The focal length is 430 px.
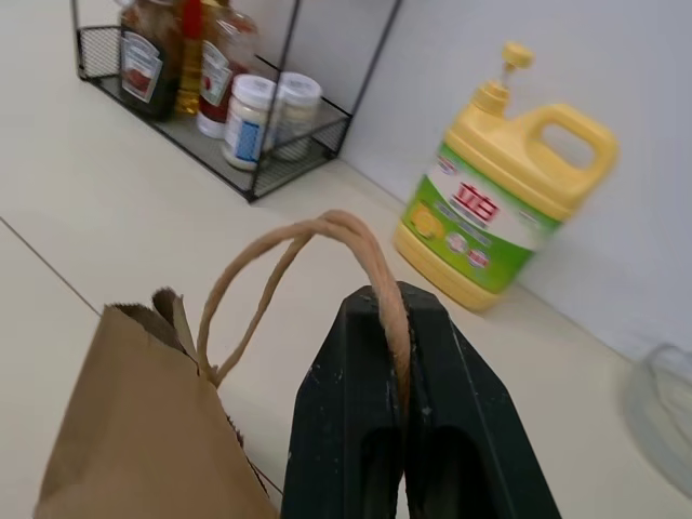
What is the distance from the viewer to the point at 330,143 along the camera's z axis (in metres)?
0.606

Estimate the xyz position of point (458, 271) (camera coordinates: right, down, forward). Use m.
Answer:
(0.129, 0.012, 0.463)

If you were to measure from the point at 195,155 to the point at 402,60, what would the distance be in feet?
0.902

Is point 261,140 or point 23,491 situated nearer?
point 23,491

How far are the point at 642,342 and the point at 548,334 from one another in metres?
0.112

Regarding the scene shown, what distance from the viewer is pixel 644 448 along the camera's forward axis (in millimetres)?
422

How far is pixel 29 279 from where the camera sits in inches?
13.02

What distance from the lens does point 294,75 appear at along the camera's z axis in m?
0.524

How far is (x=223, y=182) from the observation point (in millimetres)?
499

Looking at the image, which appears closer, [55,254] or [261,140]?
[55,254]

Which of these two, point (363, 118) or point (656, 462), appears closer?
point (656, 462)

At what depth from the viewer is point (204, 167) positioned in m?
0.507

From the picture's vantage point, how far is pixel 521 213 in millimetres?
404

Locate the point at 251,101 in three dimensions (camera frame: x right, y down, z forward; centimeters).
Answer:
(-9.8, -17.6, 46.9)

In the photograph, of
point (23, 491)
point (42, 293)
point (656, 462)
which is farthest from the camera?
point (656, 462)

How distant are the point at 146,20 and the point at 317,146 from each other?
25.2 centimetres

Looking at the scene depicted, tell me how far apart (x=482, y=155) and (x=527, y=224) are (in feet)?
0.258

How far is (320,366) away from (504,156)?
1.256 ft

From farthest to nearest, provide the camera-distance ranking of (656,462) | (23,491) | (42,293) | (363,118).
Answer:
(363,118) → (656,462) → (42,293) → (23,491)

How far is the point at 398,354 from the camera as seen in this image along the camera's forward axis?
66 millimetres

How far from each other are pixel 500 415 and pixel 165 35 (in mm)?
540

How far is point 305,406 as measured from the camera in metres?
0.061

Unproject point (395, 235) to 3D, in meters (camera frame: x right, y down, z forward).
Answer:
(0.066, -0.031, 0.511)
